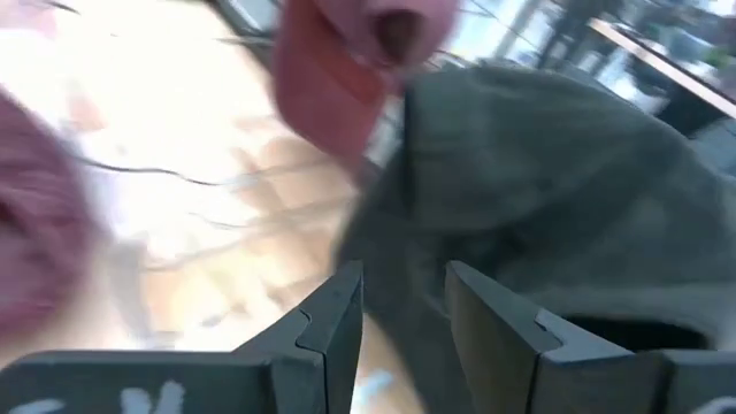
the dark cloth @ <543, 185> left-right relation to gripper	right
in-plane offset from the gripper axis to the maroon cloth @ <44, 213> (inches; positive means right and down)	-7.9, 0.9
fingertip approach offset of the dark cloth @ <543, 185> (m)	0.108
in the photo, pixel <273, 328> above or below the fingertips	below
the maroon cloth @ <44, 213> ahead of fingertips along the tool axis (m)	0.105
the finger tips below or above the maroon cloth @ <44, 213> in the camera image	below
